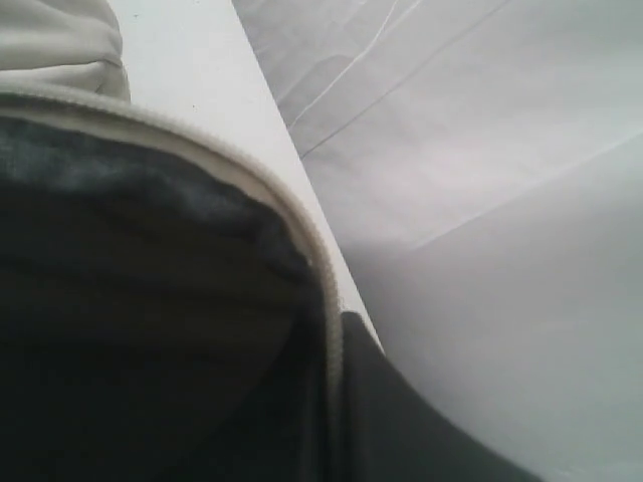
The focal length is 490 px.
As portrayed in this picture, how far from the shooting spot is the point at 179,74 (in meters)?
0.468

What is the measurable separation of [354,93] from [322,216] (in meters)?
0.147

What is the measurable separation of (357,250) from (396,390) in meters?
0.504

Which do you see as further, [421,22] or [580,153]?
[421,22]

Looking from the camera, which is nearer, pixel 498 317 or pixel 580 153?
pixel 580 153

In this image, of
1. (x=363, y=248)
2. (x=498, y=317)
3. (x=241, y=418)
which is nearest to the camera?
(x=241, y=418)

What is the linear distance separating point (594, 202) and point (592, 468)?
9.44 inches

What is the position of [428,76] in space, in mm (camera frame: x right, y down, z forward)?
(106, -140, 486)

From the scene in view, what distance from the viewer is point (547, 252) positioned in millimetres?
428

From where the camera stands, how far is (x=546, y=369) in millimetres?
450

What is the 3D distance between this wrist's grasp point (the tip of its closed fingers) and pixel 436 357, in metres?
0.449

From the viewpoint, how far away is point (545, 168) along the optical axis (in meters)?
0.418

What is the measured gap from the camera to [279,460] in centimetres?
6.3

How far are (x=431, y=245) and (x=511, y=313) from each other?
0.100m

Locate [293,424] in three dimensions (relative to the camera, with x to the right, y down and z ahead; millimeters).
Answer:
(-4, 30, 73)

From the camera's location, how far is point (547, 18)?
402mm

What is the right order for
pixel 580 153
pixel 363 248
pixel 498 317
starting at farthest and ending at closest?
pixel 363 248
pixel 498 317
pixel 580 153

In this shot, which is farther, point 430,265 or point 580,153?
point 430,265

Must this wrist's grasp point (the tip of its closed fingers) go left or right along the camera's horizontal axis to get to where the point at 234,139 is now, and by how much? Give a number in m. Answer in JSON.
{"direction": "left", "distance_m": 0.084}

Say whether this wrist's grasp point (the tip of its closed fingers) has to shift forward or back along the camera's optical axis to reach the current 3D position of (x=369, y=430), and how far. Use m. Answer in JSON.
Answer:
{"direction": "back", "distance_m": 0.050}

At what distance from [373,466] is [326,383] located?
0.031m

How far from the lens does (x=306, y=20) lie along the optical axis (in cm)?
58.7

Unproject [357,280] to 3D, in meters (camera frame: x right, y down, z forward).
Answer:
(0.045, 0.073, 0.593)

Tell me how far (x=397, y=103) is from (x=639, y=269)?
0.265 metres

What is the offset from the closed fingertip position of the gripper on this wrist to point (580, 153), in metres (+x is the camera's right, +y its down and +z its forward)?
(0.205, -0.087, 0.277)

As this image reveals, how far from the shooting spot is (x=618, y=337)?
15.82 inches

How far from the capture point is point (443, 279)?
1.665 ft
